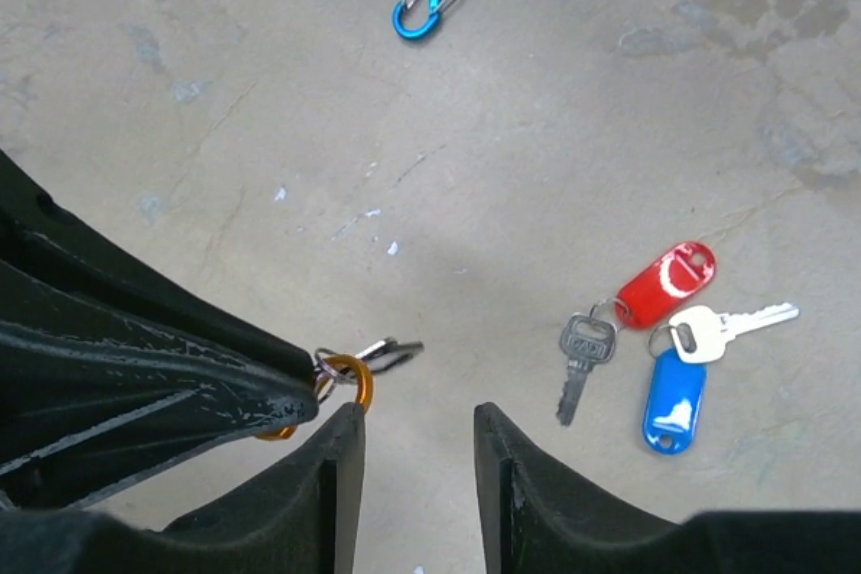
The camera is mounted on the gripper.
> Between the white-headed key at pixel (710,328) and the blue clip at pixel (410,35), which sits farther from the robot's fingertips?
the blue clip
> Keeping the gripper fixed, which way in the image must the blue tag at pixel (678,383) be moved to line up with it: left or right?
left
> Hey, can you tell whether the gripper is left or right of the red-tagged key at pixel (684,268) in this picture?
left
